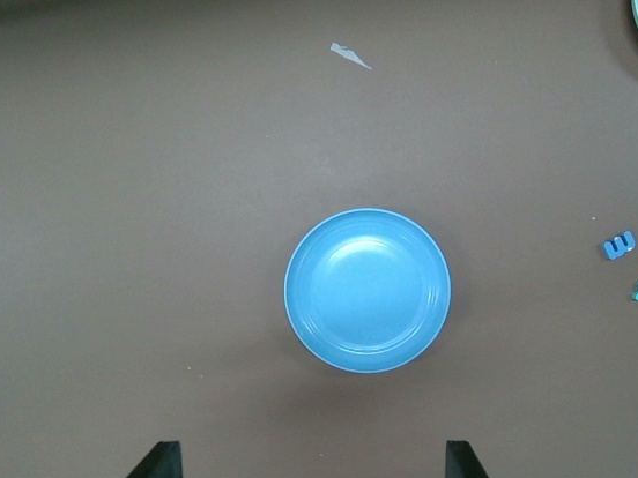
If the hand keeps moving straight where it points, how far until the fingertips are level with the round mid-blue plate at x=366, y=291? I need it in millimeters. 390 mm or so.
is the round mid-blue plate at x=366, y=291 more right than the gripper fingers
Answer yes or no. Yes
